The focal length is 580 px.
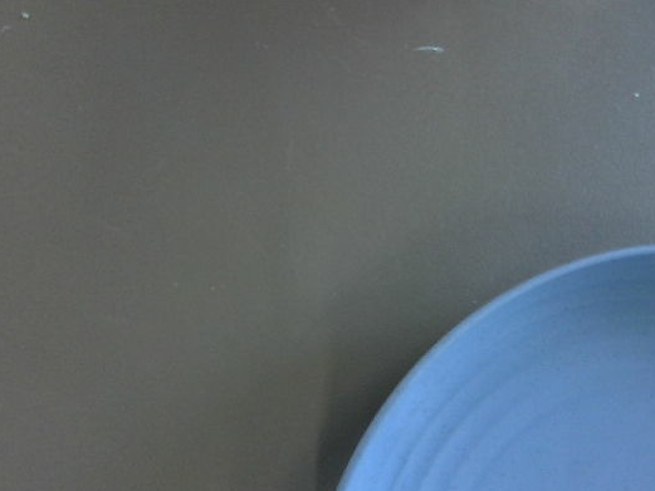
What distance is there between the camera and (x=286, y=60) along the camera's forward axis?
19.5cm

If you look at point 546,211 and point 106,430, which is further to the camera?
point 546,211

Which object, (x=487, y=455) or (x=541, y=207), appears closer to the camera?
(x=487, y=455)

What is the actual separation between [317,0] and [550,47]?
0.082 meters

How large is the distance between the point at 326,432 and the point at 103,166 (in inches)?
4.29

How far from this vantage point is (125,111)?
18.8cm

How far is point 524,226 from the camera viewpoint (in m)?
0.196

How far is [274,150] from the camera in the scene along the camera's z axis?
191mm

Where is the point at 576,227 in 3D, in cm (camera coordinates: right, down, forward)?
(8.5, -0.6, 19.8)

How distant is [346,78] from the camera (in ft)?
0.644

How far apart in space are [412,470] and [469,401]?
0.087 feet

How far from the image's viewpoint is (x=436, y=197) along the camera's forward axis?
0.195 m

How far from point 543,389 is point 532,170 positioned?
0.073m

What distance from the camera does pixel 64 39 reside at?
189mm

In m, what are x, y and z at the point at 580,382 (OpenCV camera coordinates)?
(0.080, 0.044, 0.183)

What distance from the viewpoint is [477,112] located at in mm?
199

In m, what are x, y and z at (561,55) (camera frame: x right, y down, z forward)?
(0.081, -0.066, 0.204)

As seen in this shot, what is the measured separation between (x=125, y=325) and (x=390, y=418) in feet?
0.280

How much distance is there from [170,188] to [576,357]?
0.457ft

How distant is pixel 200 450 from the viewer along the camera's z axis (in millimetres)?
179
